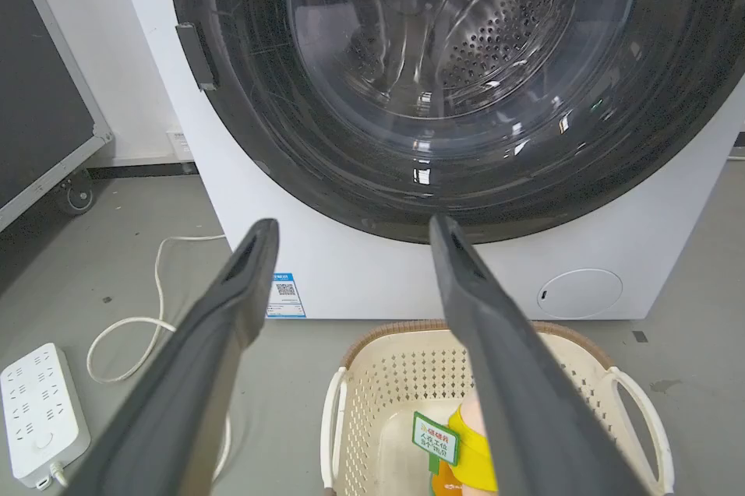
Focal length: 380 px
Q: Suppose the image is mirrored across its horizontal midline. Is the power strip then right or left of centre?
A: left
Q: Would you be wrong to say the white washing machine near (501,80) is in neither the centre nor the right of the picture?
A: yes
